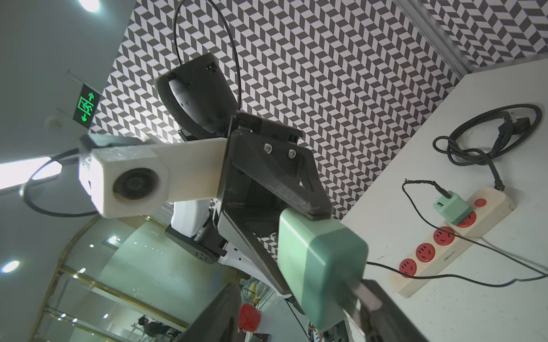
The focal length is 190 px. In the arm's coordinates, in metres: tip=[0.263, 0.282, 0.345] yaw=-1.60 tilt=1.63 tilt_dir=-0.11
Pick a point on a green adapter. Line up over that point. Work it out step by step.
Green adapter: pixel (322, 253)
Going straight down, the gripper lands at: (289, 288)
Gap right in the picture ≈ 0.028 m
Gap up in the picture ≈ -0.006 m, after correcting for the viewing angle (in raw pixels, the point is above the landing spot)
Picture right, in the arm's axes = (cos(yaw), sin(yaw)) = (cos(-1.60), sin(-1.60)) = (-0.029, -1.000)
Picture up, in the arm's axes = (-sin(yaw), cos(yaw)) = (1.000, -0.029)
Move = gap right × picture right + gap up × picture up = 0.028 × (-0.029, -1.000) + (-0.006) × (1.000, -0.029) = (-0.007, -0.028) m
New position = tip + move = (0.263, 0.282) + (-0.007, -0.028) = (0.256, 0.254) m
Length of the move = √((-0.007)² + (-0.028)²) = 0.029 m
Lined up already (within 0.02 m)? 0.029 ≥ 0.02, so no
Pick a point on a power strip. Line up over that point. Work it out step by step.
Power strip: pixel (491, 204)
Going straight down, the gripper lands at: (289, 288)
Gap right in the picture ≈ 0.157 m
Gap up in the picture ≈ 0.214 m
Picture right, in the arm's axes = (cos(yaw), sin(yaw)) = (cos(-1.60), sin(-1.60)) = (-0.029, -1.000)
Picture up, in the arm's axes = (-sin(yaw), cos(yaw)) = (1.000, -0.029)
Move = gap right × picture right + gap up × picture up = 0.157 × (-0.029, -1.000) + 0.214 × (1.000, -0.029) = (0.209, -0.163) m
New position = tip + move = (0.263, 0.282) + (0.209, -0.163) = (0.472, 0.119) m
Length of the move = √(0.209² + (-0.163)²) = 0.265 m
Lined up already (within 0.02 m)? 0.265 ≥ 0.02, so no
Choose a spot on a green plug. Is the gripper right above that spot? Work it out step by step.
Green plug: pixel (453, 208)
Going straight down, the gripper lands at: (289, 288)
Gap right in the picture ≈ 0.115 m
Gap up in the picture ≈ 0.221 m
Picture right, in the arm's axes = (cos(yaw), sin(yaw)) = (cos(-1.60), sin(-1.60)) = (-0.029, -1.000)
Picture up, in the arm's axes = (-sin(yaw), cos(yaw)) = (1.000, -0.029)
Move = gap right × picture right + gap up × picture up = 0.115 × (-0.029, -1.000) + 0.221 × (1.000, -0.029) = (0.218, -0.121) m
New position = tip + move = (0.263, 0.282) + (0.218, -0.121) = (0.481, 0.161) m
Length of the move = √(0.218² + (-0.121)²) = 0.249 m
Lined up (within 0.02 m)? 0.249 ≥ 0.02, so no
